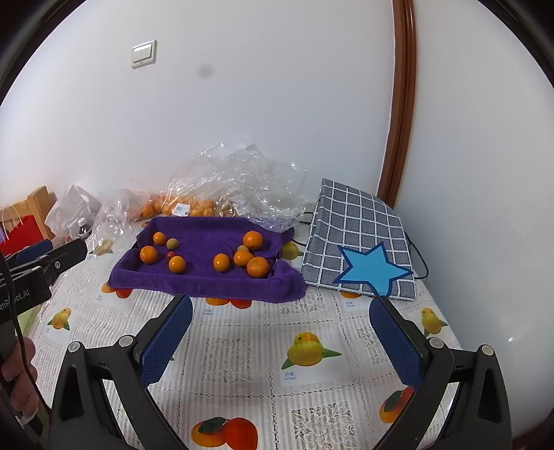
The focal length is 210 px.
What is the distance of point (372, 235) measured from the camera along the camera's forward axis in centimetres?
47.4

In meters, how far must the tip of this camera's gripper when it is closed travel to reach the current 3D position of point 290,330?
0.214

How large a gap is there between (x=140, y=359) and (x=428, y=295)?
0.496 m

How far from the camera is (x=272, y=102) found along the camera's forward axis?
20.71 inches

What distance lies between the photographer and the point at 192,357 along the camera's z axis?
0.844 feet

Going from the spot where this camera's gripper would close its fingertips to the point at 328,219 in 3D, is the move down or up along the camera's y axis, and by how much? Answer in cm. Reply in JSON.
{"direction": "up", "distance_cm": 7.4}

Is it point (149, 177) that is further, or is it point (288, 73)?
point (149, 177)

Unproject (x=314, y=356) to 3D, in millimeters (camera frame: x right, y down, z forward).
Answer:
(50, 175, 272)

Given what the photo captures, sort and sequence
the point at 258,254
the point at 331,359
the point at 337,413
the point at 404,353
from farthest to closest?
the point at 258,254 → the point at 331,359 → the point at 337,413 → the point at 404,353

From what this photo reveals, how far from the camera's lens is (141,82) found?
1.389ft

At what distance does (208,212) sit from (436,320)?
60.2 centimetres

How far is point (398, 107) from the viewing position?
0.499 m

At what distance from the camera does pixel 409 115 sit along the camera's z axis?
0.494m

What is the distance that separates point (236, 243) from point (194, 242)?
0.101m

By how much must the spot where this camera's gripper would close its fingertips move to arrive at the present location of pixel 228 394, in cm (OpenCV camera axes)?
(-6.9, 17.0, 8.8)

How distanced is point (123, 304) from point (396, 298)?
1.706 ft

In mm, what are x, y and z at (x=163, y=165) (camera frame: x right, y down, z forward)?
(-378, -229, 591)

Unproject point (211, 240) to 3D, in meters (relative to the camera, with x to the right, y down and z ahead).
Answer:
(-0.162, 0.011, 0.484)

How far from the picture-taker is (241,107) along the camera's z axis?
20.68 inches

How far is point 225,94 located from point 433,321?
0.745 metres

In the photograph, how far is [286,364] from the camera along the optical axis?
10.31 inches

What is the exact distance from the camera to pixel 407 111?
491 mm

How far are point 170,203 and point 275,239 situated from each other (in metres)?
0.354

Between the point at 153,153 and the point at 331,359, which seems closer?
the point at 331,359

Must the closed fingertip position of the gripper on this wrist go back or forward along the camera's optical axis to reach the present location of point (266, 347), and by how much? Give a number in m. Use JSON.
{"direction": "forward", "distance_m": 0.156}

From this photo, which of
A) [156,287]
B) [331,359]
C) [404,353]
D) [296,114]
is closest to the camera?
[404,353]

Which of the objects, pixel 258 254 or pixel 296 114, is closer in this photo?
pixel 258 254
